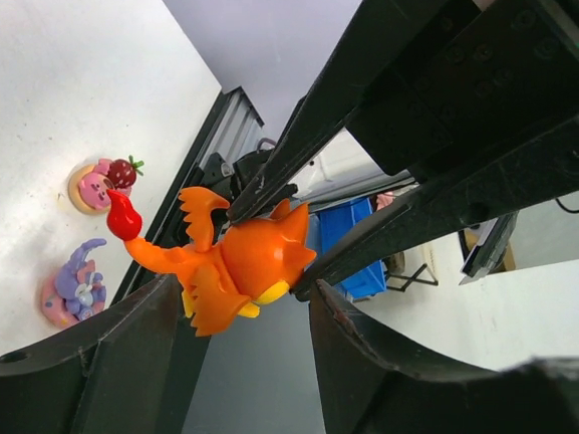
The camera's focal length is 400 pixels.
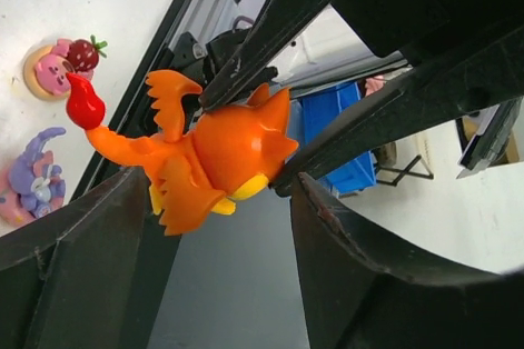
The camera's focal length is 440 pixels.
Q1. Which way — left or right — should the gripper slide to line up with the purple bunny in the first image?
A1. Left

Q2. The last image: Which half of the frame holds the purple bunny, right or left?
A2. Left

